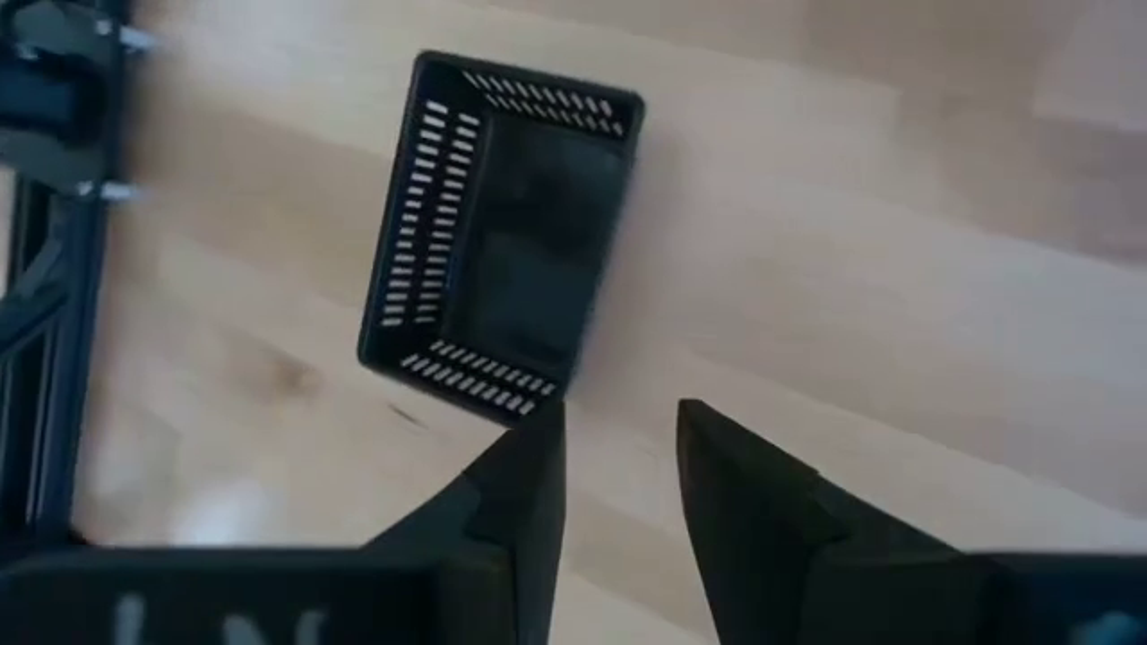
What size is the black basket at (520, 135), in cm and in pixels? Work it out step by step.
Actual span ~ 15.9 cm
Edge pixels: (460, 404), (532, 73)
Span in pixels = sqrt((532 - 460)**2 + (404 - 73)**2) = 339 px
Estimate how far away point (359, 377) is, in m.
0.37
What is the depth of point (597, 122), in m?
0.28
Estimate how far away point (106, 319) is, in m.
0.46
